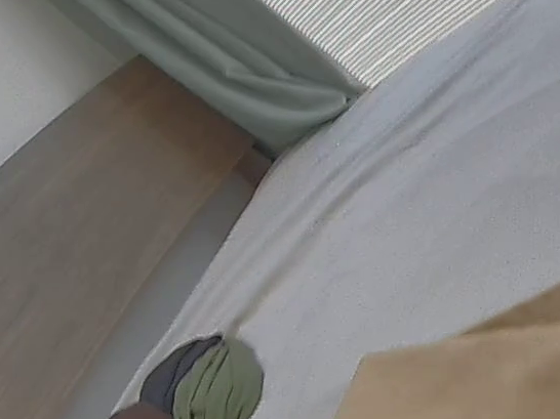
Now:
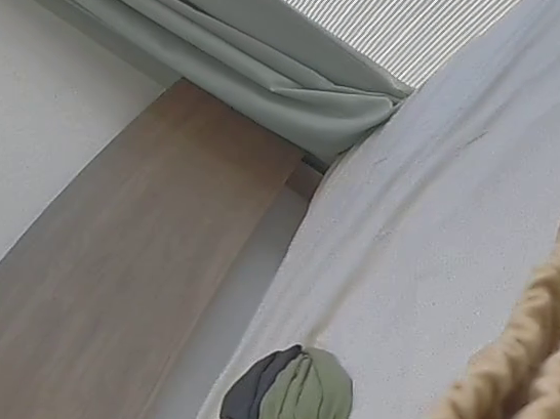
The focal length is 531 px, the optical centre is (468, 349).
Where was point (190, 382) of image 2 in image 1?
[119, 359]
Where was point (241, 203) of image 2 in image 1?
[186, 185]
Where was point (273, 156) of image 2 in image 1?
[224, 140]
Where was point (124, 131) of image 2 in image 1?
[77, 103]
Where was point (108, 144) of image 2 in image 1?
[59, 115]
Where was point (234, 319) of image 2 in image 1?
[168, 300]
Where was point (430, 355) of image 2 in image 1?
[332, 355]
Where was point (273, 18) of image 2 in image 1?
[236, 4]
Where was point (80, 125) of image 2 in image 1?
[33, 93]
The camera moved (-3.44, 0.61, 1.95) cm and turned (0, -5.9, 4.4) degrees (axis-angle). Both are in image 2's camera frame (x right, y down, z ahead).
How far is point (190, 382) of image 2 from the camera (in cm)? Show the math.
Same point in image 1: (119, 359)
Lens distortion: too large to triangulate
Depth ~ 97.5 cm
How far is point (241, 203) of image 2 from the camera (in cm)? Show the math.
Same point in image 1: (186, 185)
Lens distortion: too large to triangulate
Depth ~ 118.9 cm
